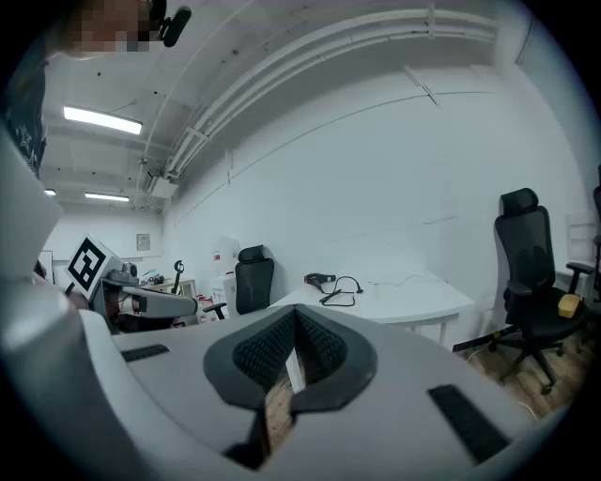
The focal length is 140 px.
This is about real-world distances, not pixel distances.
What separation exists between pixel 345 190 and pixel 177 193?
4333 millimetres

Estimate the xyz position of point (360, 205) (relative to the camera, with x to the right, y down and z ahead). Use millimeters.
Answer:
(475, -249, 1037)

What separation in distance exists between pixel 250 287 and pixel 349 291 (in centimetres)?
100.1

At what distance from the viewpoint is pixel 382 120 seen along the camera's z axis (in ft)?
3.000

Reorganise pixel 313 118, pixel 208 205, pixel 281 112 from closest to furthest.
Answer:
pixel 313 118 → pixel 281 112 → pixel 208 205

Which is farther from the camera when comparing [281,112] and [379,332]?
[281,112]

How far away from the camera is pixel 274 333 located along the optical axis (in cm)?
8.3

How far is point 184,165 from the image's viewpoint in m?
2.026

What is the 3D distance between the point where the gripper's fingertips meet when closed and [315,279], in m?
0.947

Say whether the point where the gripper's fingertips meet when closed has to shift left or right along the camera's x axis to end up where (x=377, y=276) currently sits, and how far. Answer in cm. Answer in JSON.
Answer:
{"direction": "right", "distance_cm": 57.6}

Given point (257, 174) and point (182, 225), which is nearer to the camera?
point (257, 174)

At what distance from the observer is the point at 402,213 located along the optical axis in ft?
2.908

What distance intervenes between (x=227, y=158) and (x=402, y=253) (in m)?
2.497

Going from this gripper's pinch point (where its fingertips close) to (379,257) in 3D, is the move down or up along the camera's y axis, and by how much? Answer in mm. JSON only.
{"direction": "down", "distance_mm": 100}

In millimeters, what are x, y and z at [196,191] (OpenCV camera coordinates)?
(-2051, -925, 2411)

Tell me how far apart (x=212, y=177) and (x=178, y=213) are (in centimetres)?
186.0

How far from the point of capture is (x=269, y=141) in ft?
4.890

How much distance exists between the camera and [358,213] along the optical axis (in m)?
1.044

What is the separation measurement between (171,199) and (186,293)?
285.1 cm

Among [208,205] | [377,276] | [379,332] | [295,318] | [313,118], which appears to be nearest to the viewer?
[379,332]

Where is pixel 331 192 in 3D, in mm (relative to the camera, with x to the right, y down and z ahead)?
(271, -382, 1150)

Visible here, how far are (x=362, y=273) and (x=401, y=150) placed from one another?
1.025 meters

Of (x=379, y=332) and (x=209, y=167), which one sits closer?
(x=379, y=332)

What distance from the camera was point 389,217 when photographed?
0.933 m

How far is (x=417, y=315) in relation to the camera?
36.4 cm

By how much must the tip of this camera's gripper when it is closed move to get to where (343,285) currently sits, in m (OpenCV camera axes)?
(0.310, 0.276, 0.813)

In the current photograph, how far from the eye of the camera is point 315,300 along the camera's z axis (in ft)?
2.423
